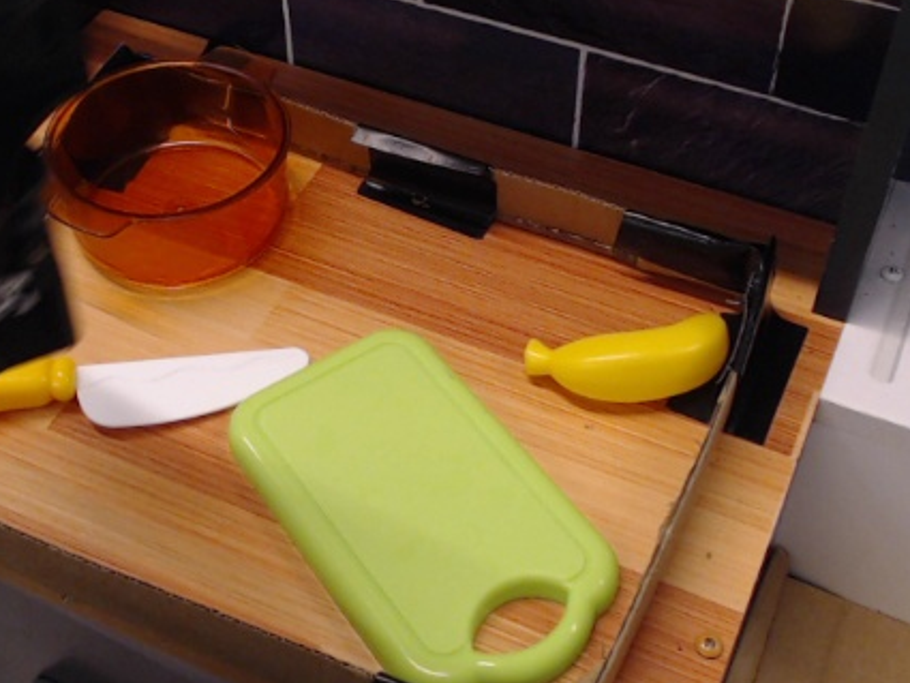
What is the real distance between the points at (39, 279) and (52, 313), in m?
0.02
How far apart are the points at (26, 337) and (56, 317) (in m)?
0.009
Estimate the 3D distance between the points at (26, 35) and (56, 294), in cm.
6.6
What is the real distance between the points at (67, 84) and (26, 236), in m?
0.04
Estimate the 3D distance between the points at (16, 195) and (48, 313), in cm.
6.3
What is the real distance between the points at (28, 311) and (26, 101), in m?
0.05
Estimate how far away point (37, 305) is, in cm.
32.2
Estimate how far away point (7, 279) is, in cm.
29.0
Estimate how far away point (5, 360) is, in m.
0.33
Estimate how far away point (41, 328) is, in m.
0.33
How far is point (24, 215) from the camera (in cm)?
29.5
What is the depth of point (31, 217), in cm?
29.5
